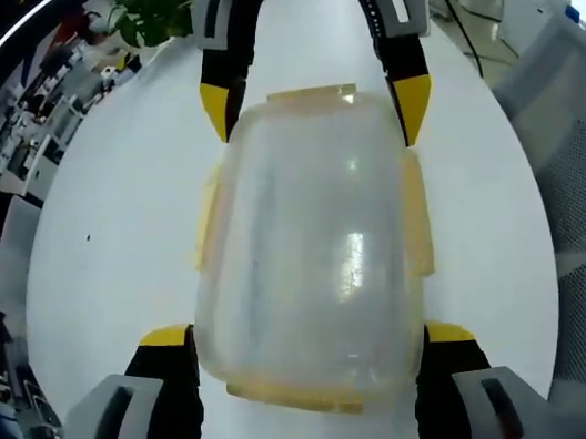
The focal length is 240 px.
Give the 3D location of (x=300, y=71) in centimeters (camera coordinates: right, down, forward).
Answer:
(0.7, -19.7, 27.0)

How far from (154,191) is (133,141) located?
0.164 metres

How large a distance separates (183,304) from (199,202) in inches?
4.02

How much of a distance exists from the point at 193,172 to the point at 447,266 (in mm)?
264

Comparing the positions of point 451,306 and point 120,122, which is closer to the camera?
point 451,306

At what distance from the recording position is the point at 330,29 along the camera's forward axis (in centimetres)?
30.8

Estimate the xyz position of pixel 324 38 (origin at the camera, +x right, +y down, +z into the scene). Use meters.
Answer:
(0.047, -0.295, 0.298)

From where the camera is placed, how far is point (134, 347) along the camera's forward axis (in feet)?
0.617

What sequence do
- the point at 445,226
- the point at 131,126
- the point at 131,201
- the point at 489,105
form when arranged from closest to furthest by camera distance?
the point at 445,226 < the point at 489,105 < the point at 131,201 < the point at 131,126

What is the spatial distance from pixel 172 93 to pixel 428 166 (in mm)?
428

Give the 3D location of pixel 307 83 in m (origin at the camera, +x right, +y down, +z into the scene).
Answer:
(0.016, -0.166, 0.255)

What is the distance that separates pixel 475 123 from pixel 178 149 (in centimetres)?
35.6

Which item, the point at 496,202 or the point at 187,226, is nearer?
the point at 496,202

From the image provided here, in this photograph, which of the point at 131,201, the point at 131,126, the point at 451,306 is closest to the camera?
the point at 451,306

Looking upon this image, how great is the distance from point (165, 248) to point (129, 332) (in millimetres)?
113

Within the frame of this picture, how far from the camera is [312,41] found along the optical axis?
0.300 m

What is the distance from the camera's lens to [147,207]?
25.1 centimetres

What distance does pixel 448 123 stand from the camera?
187mm

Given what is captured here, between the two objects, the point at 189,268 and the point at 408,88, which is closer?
the point at 408,88

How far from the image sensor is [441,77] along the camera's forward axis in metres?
0.212

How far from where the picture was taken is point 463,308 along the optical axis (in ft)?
0.429

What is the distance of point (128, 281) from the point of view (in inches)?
8.69

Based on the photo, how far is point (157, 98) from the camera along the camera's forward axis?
1.210 ft
